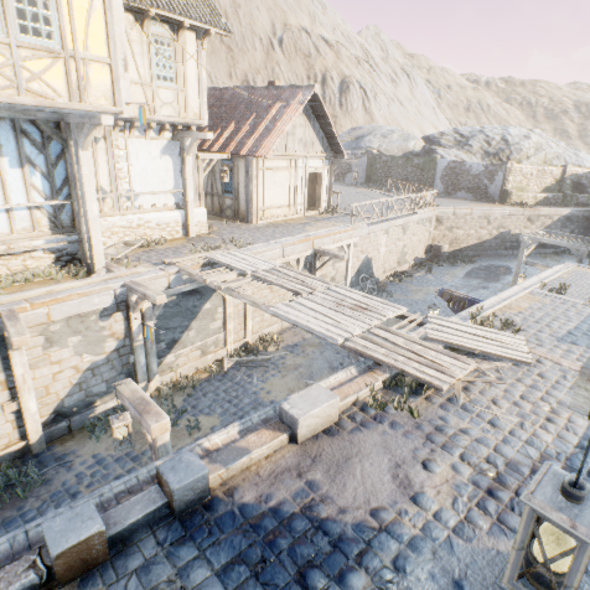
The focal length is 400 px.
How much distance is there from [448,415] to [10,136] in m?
11.0

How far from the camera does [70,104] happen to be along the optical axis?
8.36 m

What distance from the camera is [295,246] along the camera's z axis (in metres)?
14.9

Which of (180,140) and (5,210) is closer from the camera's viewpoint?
(5,210)

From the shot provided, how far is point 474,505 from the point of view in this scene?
4.36 metres

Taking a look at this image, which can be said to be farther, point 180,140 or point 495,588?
point 180,140

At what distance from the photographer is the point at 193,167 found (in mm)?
15148

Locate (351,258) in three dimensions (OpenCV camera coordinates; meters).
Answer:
(2.71, -1.73, 18.24)

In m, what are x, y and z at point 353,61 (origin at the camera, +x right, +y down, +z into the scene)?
(11.07, -42.99, 70.67)

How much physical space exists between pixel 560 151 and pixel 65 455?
4736 centimetres

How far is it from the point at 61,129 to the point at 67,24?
2933mm

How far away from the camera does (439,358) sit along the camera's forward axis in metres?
6.85

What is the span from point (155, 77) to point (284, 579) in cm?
1359

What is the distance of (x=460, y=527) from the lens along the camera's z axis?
13.5 feet

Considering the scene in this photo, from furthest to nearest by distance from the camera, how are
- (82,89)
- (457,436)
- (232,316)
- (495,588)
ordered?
(232,316) → (82,89) → (457,436) → (495,588)

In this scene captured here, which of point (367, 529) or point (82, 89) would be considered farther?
point (82, 89)

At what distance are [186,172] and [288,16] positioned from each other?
77868mm

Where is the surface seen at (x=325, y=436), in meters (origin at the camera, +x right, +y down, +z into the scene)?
(0.44, 1.90, 5.39)

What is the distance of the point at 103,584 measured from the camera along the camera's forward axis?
3709 mm

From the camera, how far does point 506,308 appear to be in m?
9.77

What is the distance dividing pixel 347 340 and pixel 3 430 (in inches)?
302

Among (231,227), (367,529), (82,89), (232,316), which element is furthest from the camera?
(231,227)

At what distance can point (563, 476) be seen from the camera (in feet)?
5.35
